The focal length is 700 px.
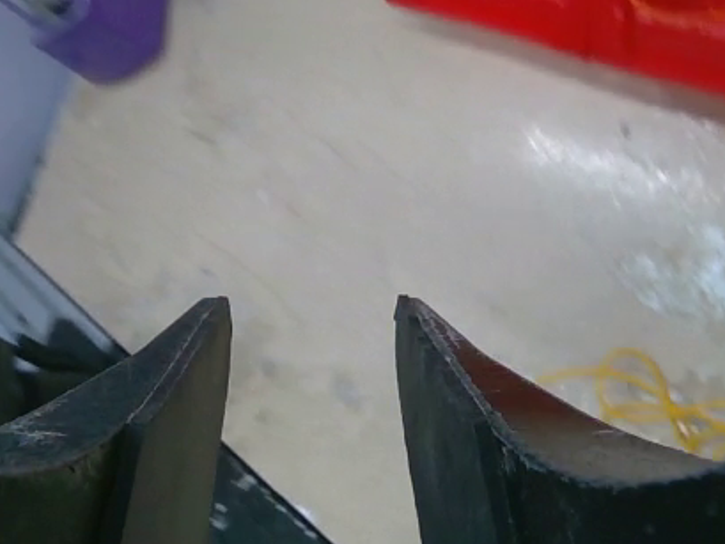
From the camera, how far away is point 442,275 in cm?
34.5

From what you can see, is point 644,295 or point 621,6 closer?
point 621,6

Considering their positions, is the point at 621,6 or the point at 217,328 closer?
the point at 217,328

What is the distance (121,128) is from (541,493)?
54.2 centimetres

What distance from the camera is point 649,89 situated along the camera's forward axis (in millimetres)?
297

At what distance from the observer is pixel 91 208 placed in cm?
54.7

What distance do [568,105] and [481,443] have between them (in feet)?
0.892

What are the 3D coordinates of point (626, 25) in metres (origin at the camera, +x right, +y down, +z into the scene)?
(0.097, -0.091, 0.258)

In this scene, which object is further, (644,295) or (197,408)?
(644,295)

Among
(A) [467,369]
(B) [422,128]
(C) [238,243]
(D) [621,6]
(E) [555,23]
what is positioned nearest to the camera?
(A) [467,369]

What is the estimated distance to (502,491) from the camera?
67 mm

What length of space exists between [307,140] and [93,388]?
33.4 cm

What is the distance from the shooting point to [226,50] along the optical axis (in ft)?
1.553

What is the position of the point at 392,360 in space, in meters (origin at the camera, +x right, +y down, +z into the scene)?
(0.015, 0.044, 0.356)

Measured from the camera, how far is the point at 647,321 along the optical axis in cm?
28.6

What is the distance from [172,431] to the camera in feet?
0.307

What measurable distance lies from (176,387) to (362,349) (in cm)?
27.5

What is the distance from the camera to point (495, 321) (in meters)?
0.326

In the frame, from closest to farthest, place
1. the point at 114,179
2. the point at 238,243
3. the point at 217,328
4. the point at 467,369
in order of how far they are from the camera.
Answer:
the point at 467,369, the point at 217,328, the point at 238,243, the point at 114,179

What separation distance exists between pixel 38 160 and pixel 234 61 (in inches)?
12.06

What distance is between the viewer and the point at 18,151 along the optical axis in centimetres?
64.8

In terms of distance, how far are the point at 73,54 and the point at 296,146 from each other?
222 mm

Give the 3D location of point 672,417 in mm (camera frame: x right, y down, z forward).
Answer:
(118, 55, 276)
